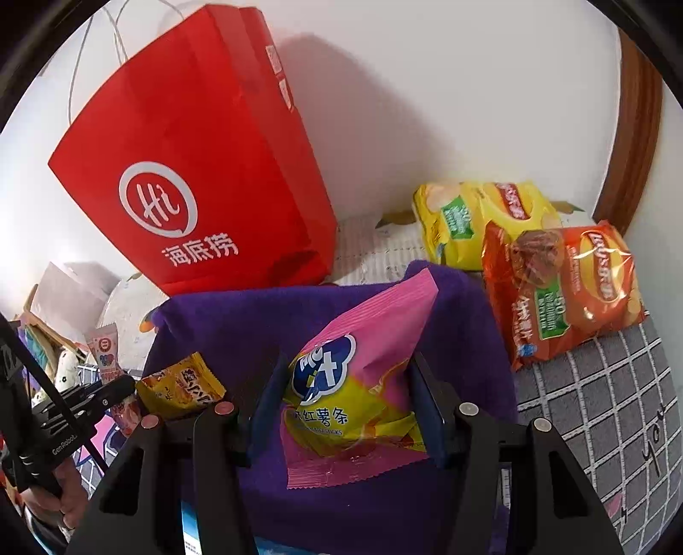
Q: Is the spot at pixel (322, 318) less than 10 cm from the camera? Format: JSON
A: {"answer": false}
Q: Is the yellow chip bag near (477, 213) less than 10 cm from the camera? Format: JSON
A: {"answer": false}
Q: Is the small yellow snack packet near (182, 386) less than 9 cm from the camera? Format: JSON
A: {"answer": false}
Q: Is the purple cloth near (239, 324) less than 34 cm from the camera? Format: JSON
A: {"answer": true}
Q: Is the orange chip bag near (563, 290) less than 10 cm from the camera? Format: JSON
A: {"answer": false}
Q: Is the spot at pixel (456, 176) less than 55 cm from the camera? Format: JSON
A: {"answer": true}
